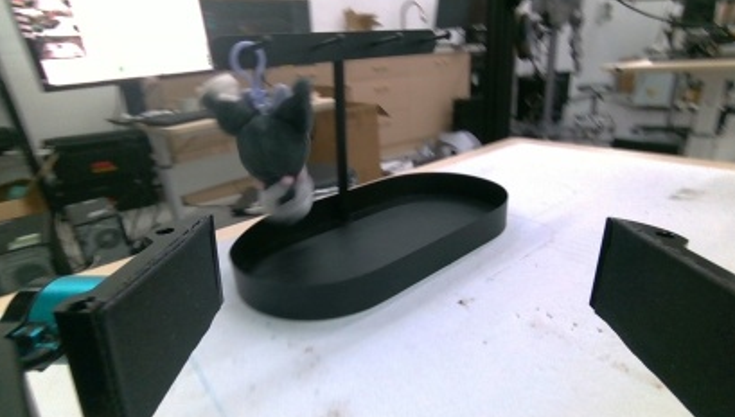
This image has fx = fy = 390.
### How far does the black oval tray near (453, 238) lie from the point of view of this shot in metres?
Depth: 0.331 meters.

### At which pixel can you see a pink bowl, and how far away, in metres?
I can't spot any pink bowl.

### Am I right that the small grey plush keychain is closer to the camera than the spot at (168, 22), or not?
Yep

### Is there a crossbar in this image?
Yep

